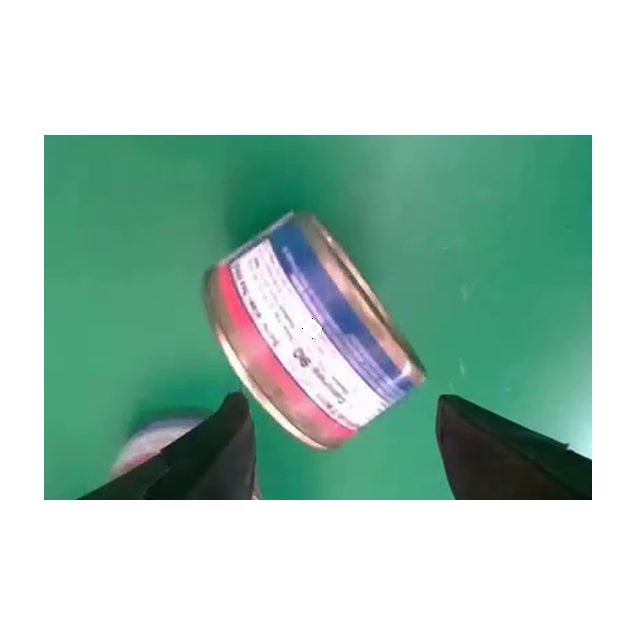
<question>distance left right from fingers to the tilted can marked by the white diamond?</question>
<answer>I'd say 0.010 m to the left.</answer>
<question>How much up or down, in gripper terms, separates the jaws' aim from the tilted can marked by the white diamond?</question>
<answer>I'd say 0.017 m up.</answer>
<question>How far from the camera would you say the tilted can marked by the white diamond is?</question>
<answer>0.119 m from the camera.</answer>
